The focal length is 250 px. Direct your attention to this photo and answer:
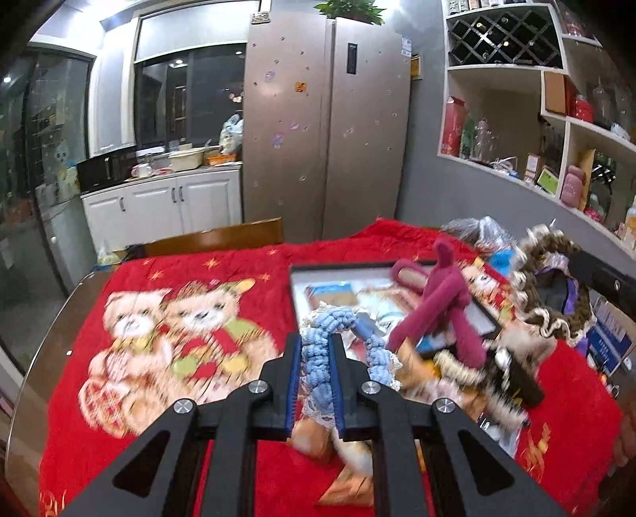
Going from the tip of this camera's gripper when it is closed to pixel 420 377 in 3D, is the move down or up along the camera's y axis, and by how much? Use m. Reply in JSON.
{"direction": "down", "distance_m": 0.060}

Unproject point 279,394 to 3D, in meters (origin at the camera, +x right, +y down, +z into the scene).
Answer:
(-0.012, 0.042, 0.076)

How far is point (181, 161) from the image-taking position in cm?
139.7

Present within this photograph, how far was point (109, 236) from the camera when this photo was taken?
4.611 feet

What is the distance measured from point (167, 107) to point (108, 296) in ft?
6.49

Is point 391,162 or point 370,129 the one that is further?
point 391,162

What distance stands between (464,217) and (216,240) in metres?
1.03

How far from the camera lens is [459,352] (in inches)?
10.11

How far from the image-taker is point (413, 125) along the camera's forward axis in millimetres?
1145

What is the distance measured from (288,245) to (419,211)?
1030 mm

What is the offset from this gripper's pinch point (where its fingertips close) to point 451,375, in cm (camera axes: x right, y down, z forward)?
(15.8, 8.0, 9.6)

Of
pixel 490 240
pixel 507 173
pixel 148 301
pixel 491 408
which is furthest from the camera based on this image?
pixel 507 173

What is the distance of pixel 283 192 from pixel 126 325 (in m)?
1.07

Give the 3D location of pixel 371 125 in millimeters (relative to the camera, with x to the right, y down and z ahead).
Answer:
(316, -798, 1106)

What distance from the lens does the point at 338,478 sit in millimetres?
160

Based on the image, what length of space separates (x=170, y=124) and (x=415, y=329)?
2.24 m

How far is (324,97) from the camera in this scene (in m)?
0.99

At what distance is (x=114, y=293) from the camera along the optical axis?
1.160ft

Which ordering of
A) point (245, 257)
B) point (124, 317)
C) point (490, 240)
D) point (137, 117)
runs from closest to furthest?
point (124, 317) → point (245, 257) → point (490, 240) → point (137, 117)

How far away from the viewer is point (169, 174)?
4.455ft

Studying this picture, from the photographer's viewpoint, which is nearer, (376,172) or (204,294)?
(204,294)

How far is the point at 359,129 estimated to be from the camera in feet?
3.64

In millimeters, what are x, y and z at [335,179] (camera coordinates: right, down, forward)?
(123, -507, 1246)

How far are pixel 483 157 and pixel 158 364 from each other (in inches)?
50.57

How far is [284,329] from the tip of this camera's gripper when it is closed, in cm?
21.5

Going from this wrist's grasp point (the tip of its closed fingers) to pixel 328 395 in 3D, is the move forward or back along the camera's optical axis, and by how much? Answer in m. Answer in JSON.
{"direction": "back", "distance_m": 0.023}

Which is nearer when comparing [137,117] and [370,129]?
[370,129]
